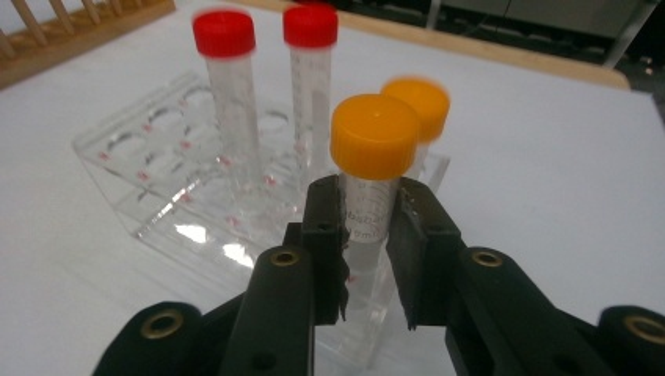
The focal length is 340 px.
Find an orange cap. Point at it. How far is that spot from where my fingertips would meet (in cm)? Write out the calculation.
Where the fingertips would meet: at (358, 207), depth ≈ 11.2 cm
Orange cap: at (375, 121), depth ≈ 6.4 cm
Forward = object depth - fingertip depth = 6.4 - 11.2 = -4.8 cm
Right of the fingertips ≈ -0.1 cm
Down from the fingertips ≈ -1.9 cm
Distance = √(forward² + right² + down²) = √((-4.8)² + (-0.1)² + (-1.9)²) = 5.2 cm
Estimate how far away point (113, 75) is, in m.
0.331
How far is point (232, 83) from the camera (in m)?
0.127
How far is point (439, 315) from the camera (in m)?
0.079
